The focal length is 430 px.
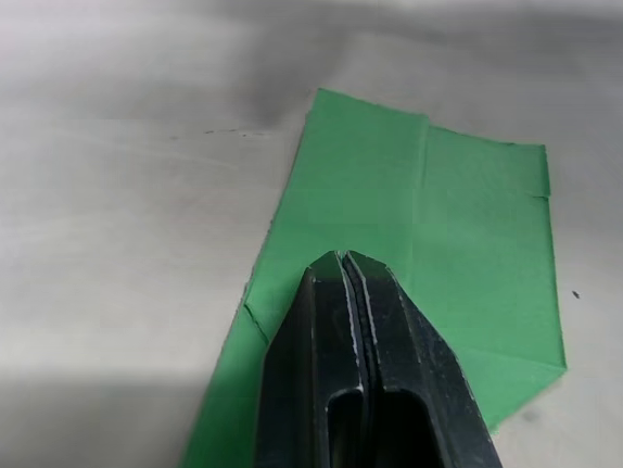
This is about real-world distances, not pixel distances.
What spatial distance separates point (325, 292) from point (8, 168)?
3.82 inches

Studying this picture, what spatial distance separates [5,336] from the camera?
0.088 m

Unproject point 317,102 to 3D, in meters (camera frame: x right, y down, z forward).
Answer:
(0.002, -0.043, 0.139)

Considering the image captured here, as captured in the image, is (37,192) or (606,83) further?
(606,83)

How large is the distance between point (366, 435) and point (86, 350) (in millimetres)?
62

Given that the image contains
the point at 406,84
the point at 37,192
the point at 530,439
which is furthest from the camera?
the point at 406,84

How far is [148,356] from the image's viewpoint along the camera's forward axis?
8.8cm

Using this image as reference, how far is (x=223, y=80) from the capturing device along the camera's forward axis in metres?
0.143

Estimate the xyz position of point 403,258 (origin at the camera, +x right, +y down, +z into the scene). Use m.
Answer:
(0.023, 0.006, 0.106)

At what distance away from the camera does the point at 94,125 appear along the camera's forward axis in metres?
0.127

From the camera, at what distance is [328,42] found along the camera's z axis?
0.528 ft

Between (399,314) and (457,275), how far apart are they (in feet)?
0.132

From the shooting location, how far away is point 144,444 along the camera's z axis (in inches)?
3.08

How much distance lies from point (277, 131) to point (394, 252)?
0.173ft

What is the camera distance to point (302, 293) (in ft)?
0.263

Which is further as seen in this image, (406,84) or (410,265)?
(406,84)

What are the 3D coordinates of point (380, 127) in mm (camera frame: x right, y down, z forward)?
(21, -33, 133)

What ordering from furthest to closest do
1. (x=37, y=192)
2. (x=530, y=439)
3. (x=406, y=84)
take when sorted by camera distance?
1. (x=406, y=84)
2. (x=37, y=192)
3. (x=530, y=439)

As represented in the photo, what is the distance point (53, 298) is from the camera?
94 mm

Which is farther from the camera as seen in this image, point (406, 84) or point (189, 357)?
point (406, 84)

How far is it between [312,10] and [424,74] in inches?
2.22

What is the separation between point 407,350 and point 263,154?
0.078m

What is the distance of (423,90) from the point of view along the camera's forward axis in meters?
0.147
